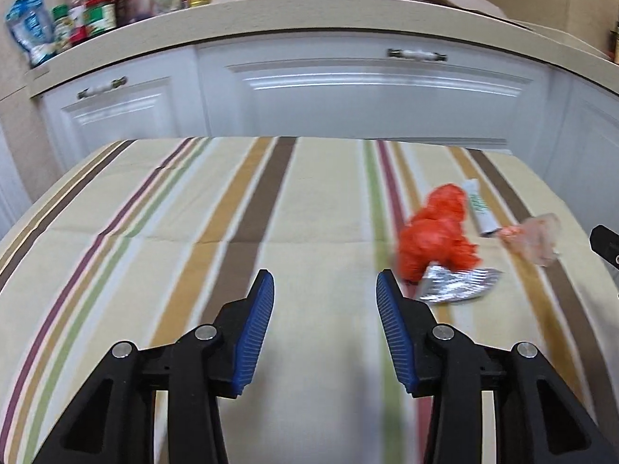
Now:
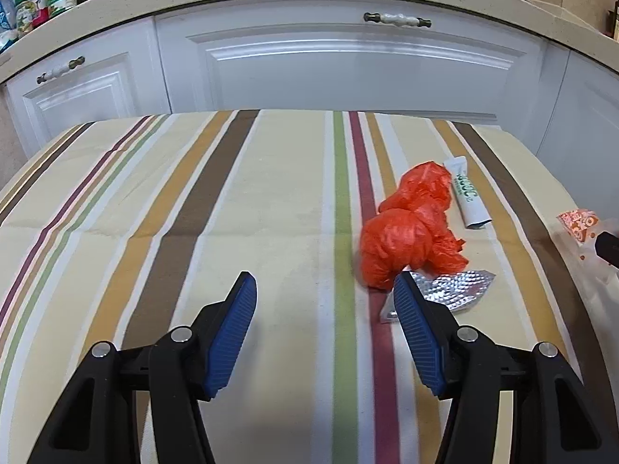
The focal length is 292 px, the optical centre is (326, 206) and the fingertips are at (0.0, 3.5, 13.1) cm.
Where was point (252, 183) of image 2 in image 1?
[300, 200]
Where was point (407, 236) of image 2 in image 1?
[435, 238]
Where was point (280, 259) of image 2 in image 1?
[330, 262]
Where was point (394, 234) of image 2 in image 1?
[424, 237]
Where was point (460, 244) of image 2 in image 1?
[474, 247]
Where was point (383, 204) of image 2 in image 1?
[413, 216]
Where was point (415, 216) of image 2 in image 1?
[440, 224]
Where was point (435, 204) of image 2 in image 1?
[453, 216]
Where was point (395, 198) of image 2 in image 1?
[422, 211]
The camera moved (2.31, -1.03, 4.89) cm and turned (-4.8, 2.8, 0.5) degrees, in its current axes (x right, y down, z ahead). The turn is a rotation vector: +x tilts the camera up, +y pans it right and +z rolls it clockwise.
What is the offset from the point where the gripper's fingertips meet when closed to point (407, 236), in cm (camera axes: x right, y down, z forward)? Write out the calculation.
Same point in image 1: (435, 238)
Lens distortion: small
Corrected for the turn = (435, 238) rotated by (4.8, -2.8, -0.5) degrees = (419, 212)
Shift in y = 212 - 236 = -24 px
Pixels from centre = 212 - 206 = 6 px
Depth = (focal length * move down - pixels from centre * move ahead) / shift = (292 * (-1.03) - 6 * 4.89) / (-24) = (-300.76 - 29.34) / (-24) = -330.1 / (-24) = 13.8 cm
Right of the camera = (x - centre x) * depth / focal length = (407 - 326) * 13.8 / 292 = 3.8 cm
Down from the camera = (y - centre y) * depth / focal length = (236 - 206) * 13.8 / 292 = 1.4 cm
From the fingertips = (right, down, depth) - fingertips = (3.8, 1.4, 13.8) - (0.0, 3.5, 13.1) = (3.8, -2.1, 0.7) cm
Between the fingers? maybe
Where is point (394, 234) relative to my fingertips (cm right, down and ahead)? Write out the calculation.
Same point in image 1: (424, 237)
Lens distortion: small
Corrected for the turn = (424, 237) rotated by (4.8, -2.8, -0.5) degrees = (408, 211)
Shift in y = 211 - 234 = -23 px
Pixels from centre = 211 - 206 = 5 px
Depth = (focal length * move down - pixels from centre * move ahead) / shift = (292 * (-1.03) - 5 * 4.89) / (-23) = (-300.76 - 24.45) / (-23) = -325.21 / (-23) = 14.1 cm
Right of the camera = (x - centre x) * depth / focal length = (394 - 326) * 14.1 / 292 = 3.3 cm
Down from the camera = (y - centre y) * depth / focal length = (234 - 206) * 14.1 / 292 = 1.4 cm
From the fingertips = (right, down, depth) - fingertips = (3.3, 1.4, 14.1) - (0.0, 3.5, 13.1) = (3.3, -2.1, 1.0) cm
Between the fingers? no
